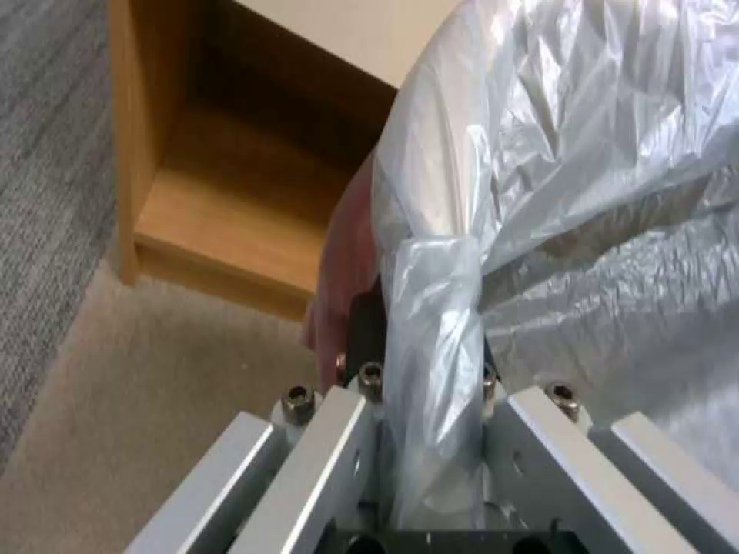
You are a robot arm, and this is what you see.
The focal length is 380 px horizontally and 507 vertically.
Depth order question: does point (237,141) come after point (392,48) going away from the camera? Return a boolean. true
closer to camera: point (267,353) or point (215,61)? point (267,353)
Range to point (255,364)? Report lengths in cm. 42.1 centimeters
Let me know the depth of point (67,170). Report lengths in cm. 42.7 centimeters
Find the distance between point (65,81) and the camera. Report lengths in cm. 48.0 centimeters
